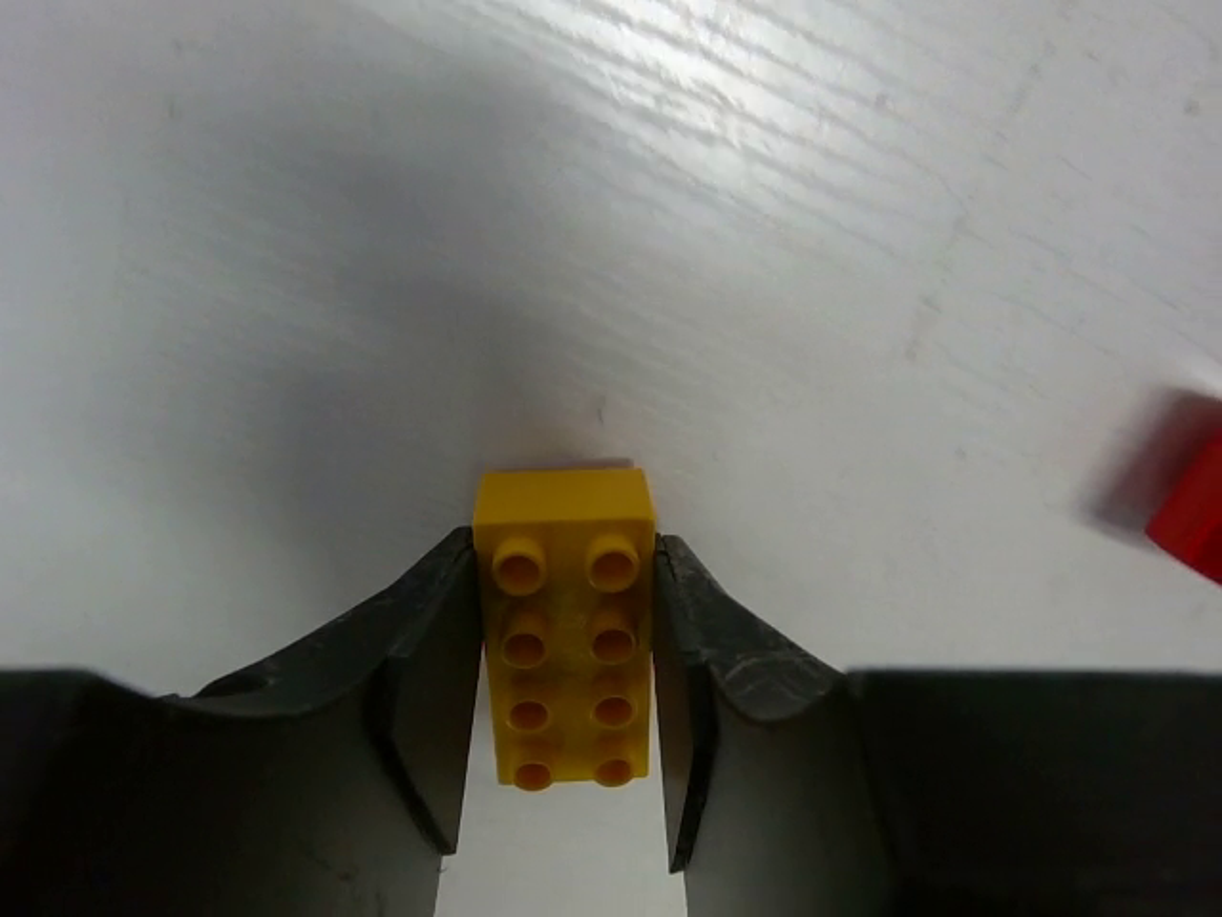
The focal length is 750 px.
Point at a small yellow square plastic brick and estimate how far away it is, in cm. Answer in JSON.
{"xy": [562, 535], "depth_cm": 12.9}
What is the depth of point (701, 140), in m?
0.125
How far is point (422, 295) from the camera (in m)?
0.130
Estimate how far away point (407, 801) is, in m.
0.088
